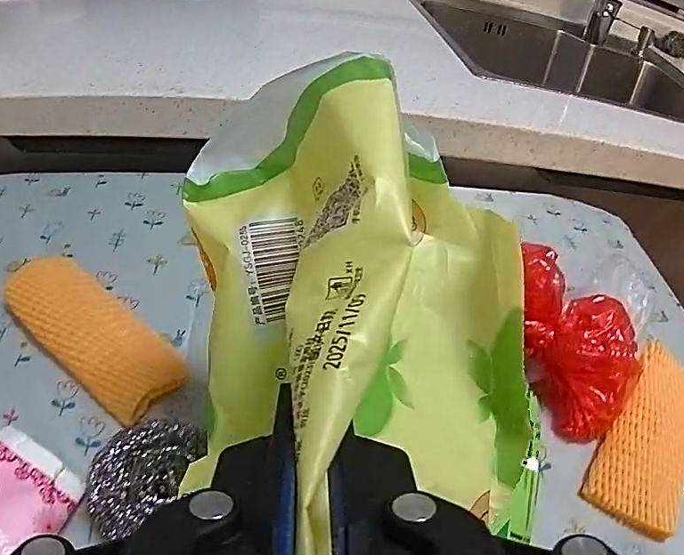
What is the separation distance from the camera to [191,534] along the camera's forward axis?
73mm

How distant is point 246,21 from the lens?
0.582 metres

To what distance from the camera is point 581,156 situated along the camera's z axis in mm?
506

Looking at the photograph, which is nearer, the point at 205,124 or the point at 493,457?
the point at 493,457

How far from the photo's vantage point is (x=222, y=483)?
0.089 metres

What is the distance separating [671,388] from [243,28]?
54.7cm

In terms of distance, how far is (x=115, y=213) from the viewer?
407 millimetres

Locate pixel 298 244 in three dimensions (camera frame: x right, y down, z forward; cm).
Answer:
(-1.0, -0.8, 13.3)

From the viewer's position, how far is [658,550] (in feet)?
0.836

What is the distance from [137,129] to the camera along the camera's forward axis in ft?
1.410

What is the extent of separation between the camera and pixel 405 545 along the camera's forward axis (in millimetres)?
76

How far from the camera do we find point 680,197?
564mm

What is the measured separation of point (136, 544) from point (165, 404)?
233 mm

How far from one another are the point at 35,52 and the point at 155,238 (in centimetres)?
27.1

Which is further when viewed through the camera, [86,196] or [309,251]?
[86,196]

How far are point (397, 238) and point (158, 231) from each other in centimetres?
32.0

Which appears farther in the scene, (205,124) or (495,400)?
(205,124)

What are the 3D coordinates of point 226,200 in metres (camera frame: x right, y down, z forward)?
(-0.030, -0.020, 0.140)

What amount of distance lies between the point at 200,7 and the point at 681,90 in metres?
0.845

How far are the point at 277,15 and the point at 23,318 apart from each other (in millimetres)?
487

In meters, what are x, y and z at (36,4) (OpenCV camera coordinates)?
(-0.404, -0.363, 0.580)

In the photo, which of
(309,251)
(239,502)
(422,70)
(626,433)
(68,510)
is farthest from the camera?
(422,70)

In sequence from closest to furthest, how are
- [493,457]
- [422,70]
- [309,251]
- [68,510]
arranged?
[309,251] → [493,457] → [68,510] → [422,70]
